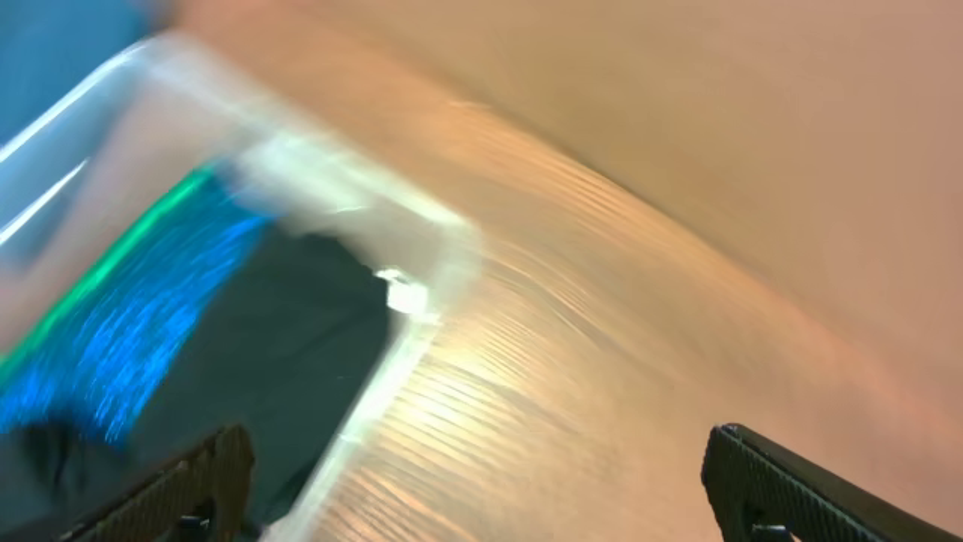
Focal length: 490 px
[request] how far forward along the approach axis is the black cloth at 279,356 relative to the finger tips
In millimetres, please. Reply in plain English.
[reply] Counting only the direction the gripper points, the black cloth at 279,356 is ahead of the jaw tips by 210 millimetres.
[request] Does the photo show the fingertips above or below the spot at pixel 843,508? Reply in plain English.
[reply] In the photo, the fingertips are above the spot at pixel 843,508.
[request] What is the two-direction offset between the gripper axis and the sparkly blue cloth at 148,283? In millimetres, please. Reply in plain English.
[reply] The sideways and vertical offset from the gripper's axis to the sparkly blue cloth at 148,283 is 241 millimetres left and 85 millimetres down.
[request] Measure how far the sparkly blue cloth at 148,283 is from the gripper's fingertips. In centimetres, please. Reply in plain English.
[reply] The sparkly blue cloth at 148,283 is located 35.3 centimetres from the end effector's fingertips.
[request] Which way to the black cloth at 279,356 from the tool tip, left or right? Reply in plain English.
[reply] The side of the gripper that the black cloth at 279,356 is on is the left.
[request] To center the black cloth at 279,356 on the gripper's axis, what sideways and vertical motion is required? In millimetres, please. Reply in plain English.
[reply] In gripper coordinates, pointing the fingers straight at the black cloth at 279,356 calls for a shift of 139 millimetres left and 124 millimetres down.
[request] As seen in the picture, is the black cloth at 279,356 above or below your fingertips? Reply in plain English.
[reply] The black cloth at 279,356 appears above the fingertips in the picture.
